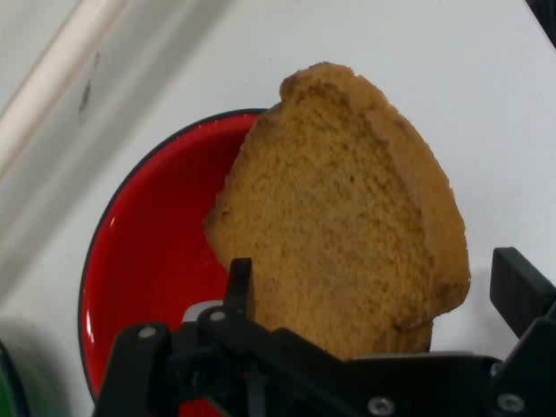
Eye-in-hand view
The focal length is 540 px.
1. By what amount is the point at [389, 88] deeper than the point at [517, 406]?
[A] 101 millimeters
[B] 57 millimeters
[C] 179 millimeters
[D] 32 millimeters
[C]
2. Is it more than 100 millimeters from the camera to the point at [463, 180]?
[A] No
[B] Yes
[B]
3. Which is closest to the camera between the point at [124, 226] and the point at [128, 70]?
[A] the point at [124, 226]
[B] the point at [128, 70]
[A]
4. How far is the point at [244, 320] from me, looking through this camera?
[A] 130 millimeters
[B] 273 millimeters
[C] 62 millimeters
[A]
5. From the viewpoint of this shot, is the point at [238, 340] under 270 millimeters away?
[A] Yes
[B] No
[A]
